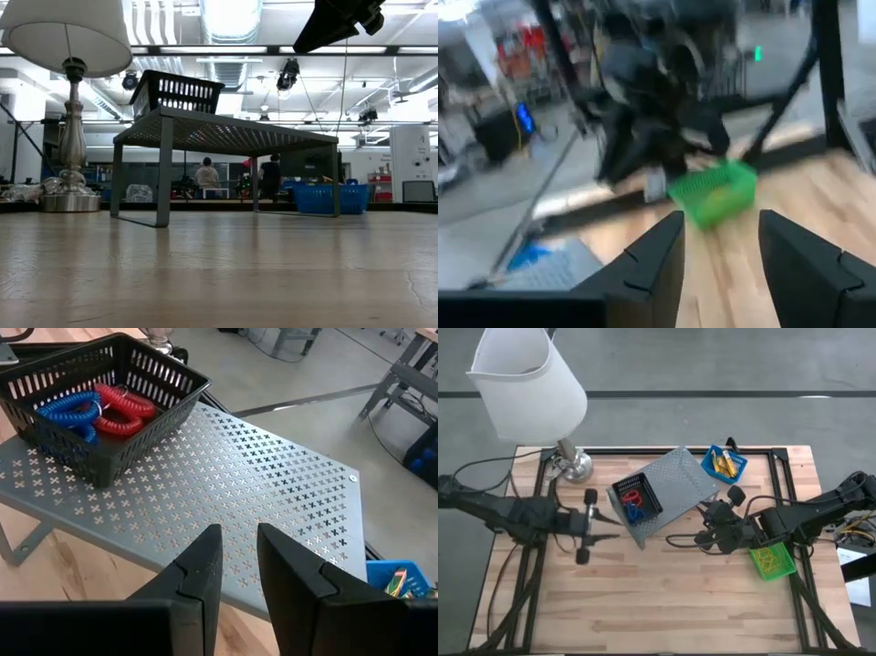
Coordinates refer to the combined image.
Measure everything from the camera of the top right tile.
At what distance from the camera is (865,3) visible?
3.517 meters

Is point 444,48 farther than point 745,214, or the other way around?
point 444,48

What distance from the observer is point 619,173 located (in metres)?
0.332

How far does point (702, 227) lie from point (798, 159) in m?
0.276

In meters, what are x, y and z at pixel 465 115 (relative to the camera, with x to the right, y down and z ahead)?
(-2.738, -0.705, 5.017)

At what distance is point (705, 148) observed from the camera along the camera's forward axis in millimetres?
324

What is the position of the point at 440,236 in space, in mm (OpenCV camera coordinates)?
(-2006, 674, 3264)

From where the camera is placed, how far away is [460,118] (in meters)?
5.010

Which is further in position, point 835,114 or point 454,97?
point 454,97

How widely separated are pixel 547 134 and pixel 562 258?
4846 mm

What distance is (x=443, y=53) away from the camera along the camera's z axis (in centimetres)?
482.7

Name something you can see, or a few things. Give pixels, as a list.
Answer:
- green bin [715,190]

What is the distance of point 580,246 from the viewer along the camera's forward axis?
43.3 centimetres

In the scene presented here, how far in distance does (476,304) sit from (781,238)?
0.068 meters

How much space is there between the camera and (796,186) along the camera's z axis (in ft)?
2.014

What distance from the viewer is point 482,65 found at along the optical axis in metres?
5.033

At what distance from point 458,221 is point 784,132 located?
353.3 centimetres

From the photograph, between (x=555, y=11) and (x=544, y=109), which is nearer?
(x=555, y=11)
